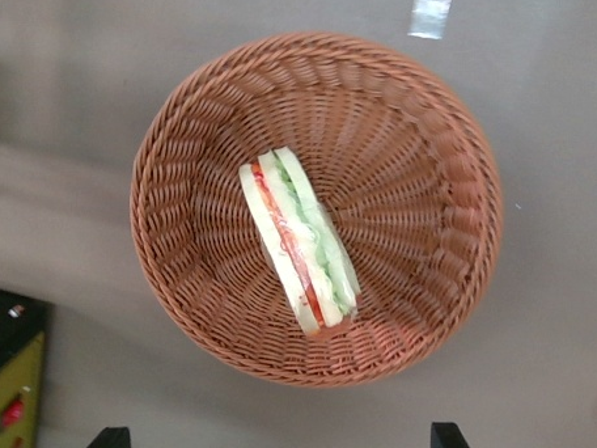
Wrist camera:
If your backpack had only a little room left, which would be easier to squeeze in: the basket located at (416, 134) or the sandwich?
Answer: The sandwich.
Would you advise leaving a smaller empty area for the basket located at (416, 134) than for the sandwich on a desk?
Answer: No.
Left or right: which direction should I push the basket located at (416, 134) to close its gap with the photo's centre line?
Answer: Left.
